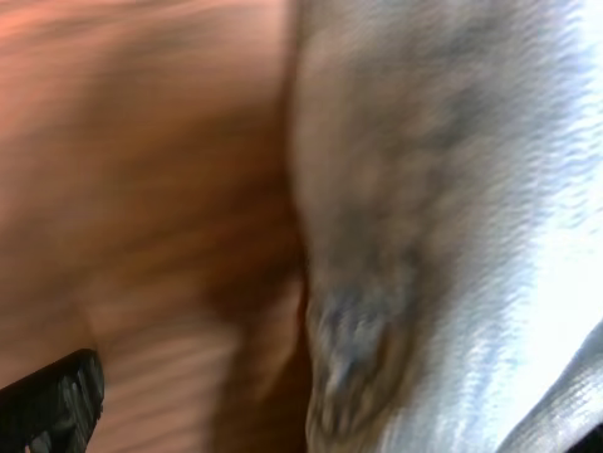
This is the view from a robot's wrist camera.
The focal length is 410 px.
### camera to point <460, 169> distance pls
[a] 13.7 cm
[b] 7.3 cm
b

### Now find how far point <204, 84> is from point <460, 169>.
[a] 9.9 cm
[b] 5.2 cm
b

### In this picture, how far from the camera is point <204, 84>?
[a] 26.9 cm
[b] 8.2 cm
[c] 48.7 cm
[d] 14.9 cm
b

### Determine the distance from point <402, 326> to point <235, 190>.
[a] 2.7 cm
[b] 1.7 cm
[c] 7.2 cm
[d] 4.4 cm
d

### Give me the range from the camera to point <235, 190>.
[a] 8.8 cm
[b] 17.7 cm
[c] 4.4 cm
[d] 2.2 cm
a

